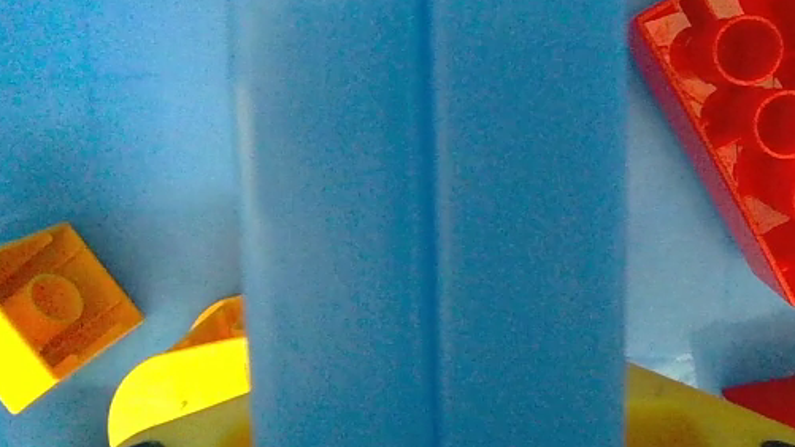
[INFO] the orange lego at (34, 306) sideways correction: Left: 4 inches
[INFO] viewer distance to the red plastic brick at (749, 65): 5 inches
[INFO] TCP centering move for the red plastic brick at (749, 65): Right: 2 inches and up: 1 inch
[INFO] camera range to the orange lego at (34, 306): 5 inches
